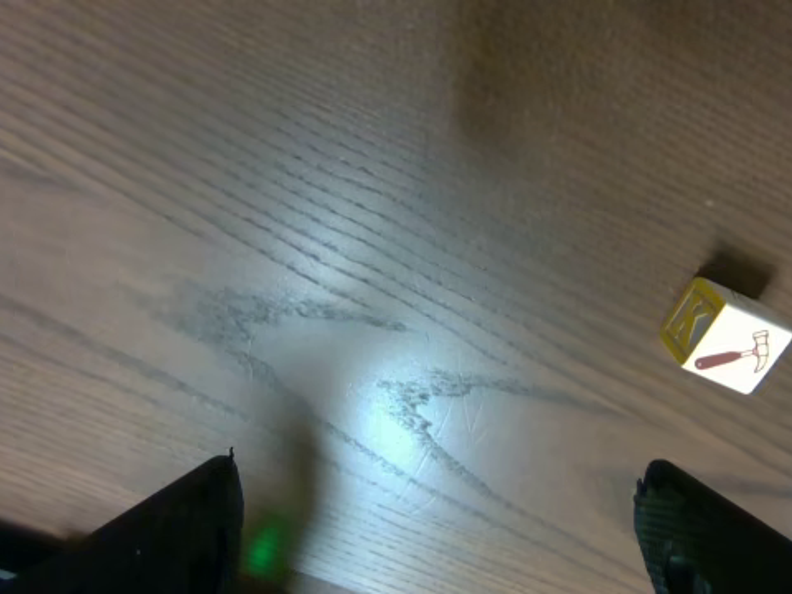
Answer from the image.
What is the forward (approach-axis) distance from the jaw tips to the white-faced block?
100 millimetres.
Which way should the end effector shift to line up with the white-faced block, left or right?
Right.
